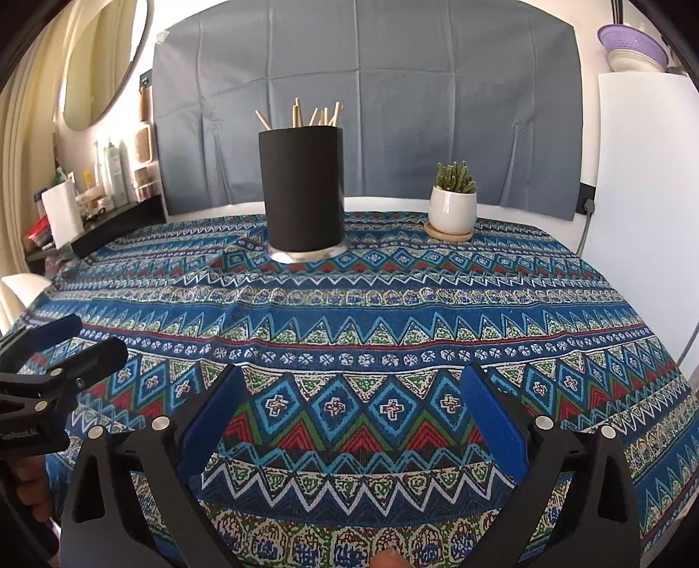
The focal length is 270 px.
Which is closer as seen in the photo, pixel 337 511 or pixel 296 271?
pixel 337 511

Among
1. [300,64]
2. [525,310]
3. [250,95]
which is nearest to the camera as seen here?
[525,310]

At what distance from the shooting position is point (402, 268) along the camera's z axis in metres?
0.309

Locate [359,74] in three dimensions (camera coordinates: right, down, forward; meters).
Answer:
(0.024, -0.464, 0.437)

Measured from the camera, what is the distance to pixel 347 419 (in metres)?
0.145

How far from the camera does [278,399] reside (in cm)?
15.7

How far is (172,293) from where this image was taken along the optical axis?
266 millimetres

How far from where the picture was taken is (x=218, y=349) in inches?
7.64

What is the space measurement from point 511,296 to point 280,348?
0.237m

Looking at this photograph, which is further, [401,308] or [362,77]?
[362,77]

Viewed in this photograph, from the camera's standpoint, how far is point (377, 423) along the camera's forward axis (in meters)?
0.142

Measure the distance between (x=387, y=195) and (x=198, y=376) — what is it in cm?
53.8

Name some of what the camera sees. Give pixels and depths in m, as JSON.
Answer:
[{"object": "holder", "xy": [452, 205], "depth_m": 0.359}]

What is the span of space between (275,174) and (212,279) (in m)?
0.142

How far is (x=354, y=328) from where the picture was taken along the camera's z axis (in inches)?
8.53

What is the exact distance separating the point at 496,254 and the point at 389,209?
0.312 meters

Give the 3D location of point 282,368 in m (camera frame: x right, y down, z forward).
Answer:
(-0.046, 0.054, 0.181)

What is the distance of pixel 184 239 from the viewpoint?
438 mm
